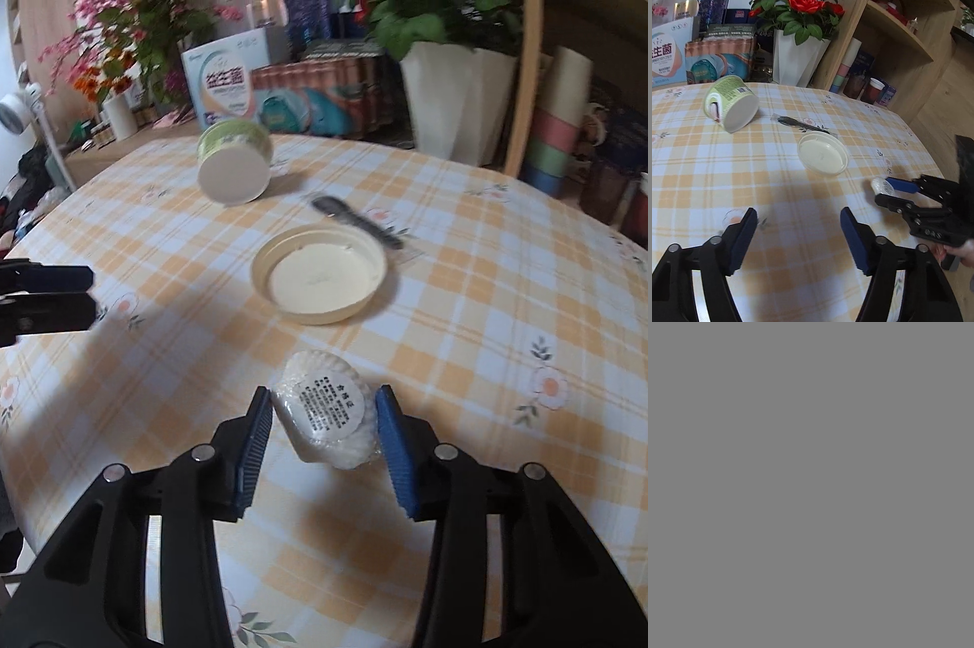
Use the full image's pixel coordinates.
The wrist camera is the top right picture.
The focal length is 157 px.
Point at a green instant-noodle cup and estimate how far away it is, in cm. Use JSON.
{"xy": [730, 103], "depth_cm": 18.4}
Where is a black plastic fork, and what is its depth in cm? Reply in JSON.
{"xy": [799, 123], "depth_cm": 29.1}
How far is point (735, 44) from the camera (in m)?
0.277
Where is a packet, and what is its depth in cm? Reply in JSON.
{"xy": [879, 185], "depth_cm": 19.2}
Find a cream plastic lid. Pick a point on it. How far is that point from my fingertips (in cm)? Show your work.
Where the fingertips would meet: at (797, 209), depth ≈ 13.1 cm
Cream plastic lid: at (822, 156), depth ≈ 25.8 cm
Ahead = object depth - fingertip depth = 25.8 - 13.1 = 12.7 cm
Right of the fingertips ≈ 4.3 cm
Down from the fingertips ≈ -5.5 cm
Total distance = sqrt(ahead^2 + right^2 + down^2) = sqrt(12.7^2 + 4.3^2 + (-5.5)^2) = 14.5 cm
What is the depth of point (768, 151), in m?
0.234
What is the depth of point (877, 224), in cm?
20.5
